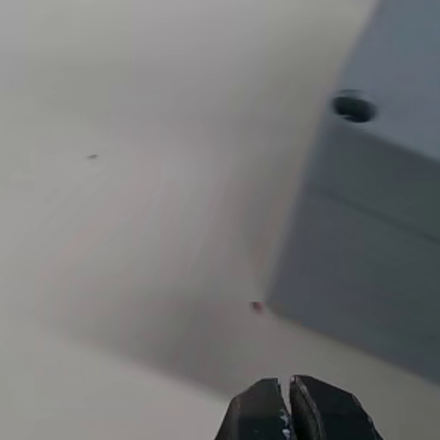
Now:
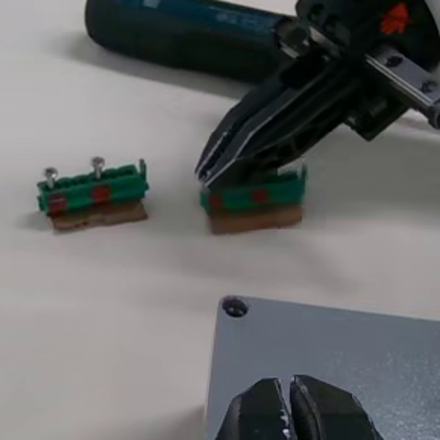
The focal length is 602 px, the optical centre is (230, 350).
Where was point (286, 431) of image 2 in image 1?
on the gripper
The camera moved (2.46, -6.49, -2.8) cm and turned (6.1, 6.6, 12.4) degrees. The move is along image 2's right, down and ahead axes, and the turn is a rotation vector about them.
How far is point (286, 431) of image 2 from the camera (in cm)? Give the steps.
Match in image 1: it moves with the camera, so can't triangulate
Depth: about 7.6 cm
